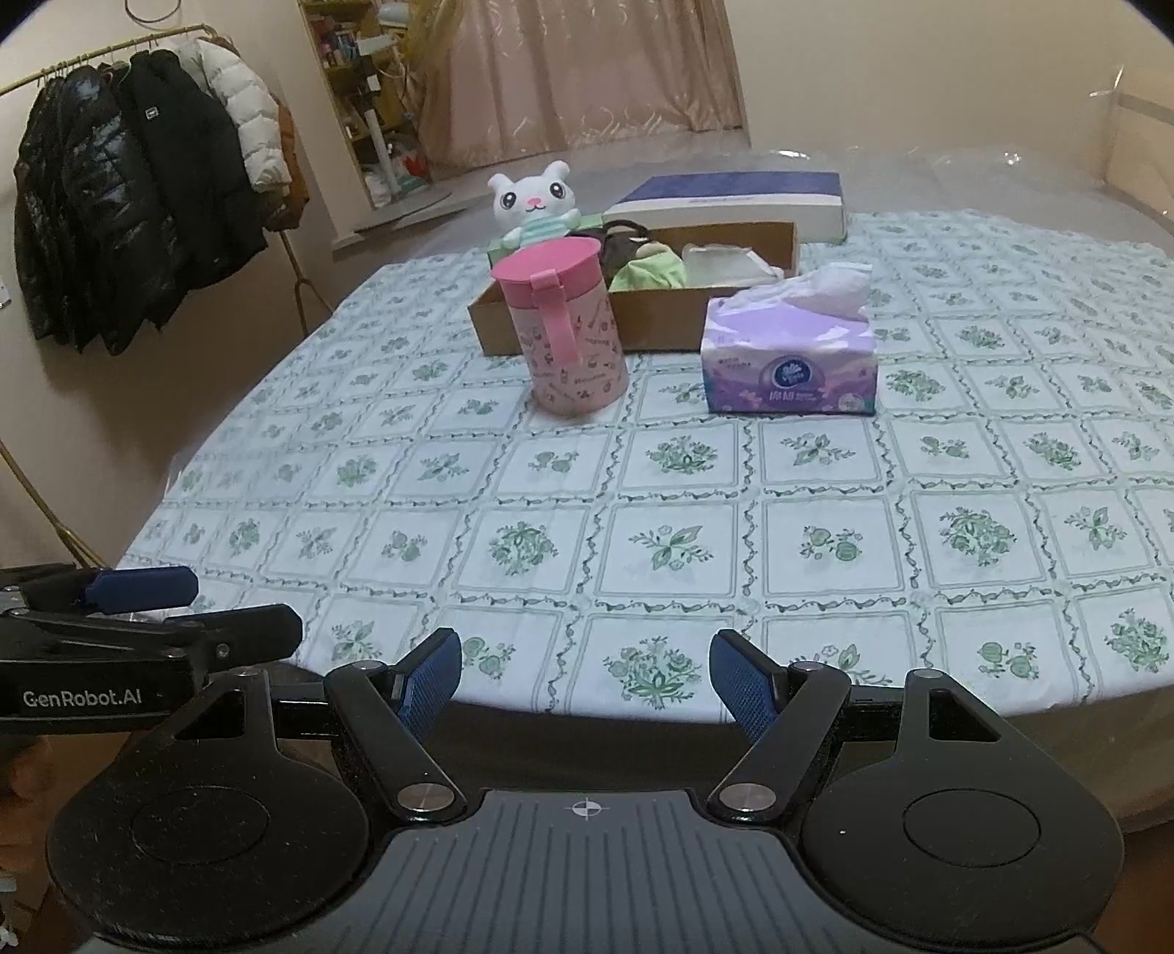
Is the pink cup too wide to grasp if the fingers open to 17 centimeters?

No

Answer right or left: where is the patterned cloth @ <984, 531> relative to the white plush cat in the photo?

Right

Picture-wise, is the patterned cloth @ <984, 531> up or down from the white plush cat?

Down

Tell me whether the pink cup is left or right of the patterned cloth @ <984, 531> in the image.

Left

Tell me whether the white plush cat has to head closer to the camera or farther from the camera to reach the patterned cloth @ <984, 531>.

Closer

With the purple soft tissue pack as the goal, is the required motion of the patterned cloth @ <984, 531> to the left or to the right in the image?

Left

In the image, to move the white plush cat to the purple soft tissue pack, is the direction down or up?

Down

